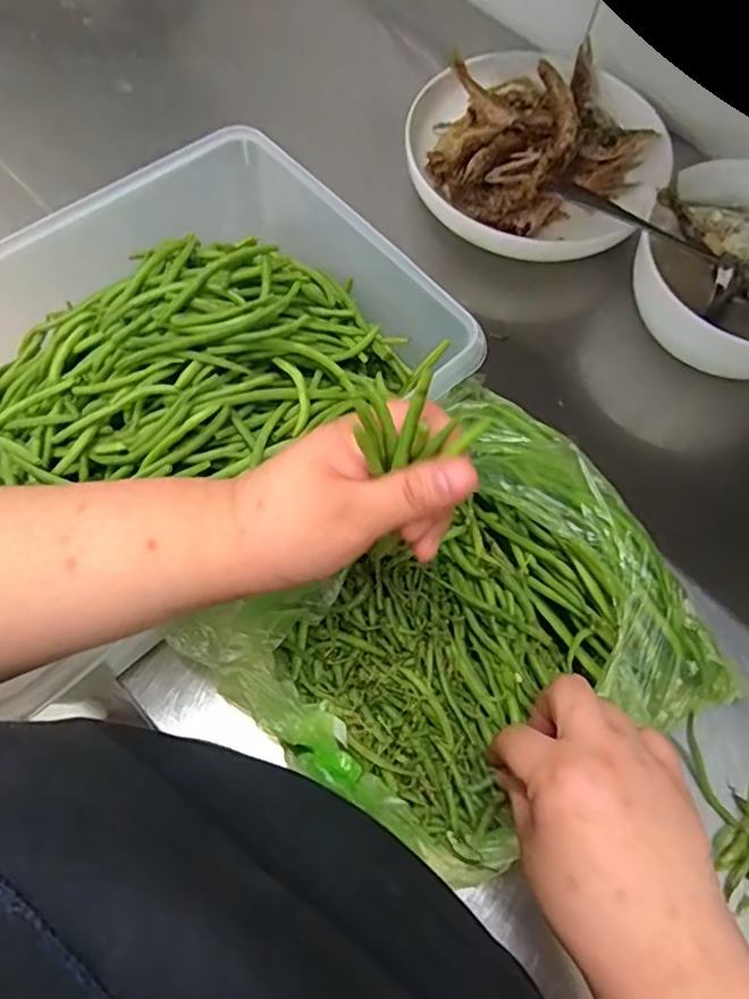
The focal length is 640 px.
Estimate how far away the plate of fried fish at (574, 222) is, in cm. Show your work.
Edge pixels: (405, 157), (673, 157)
Actual size ≈ 23.6 cm
Apparent size = 673 - 405 = 268 px
Depth = focal length · actual size / apparent size = 640 · 23.6 / 268 = 56.4 cm
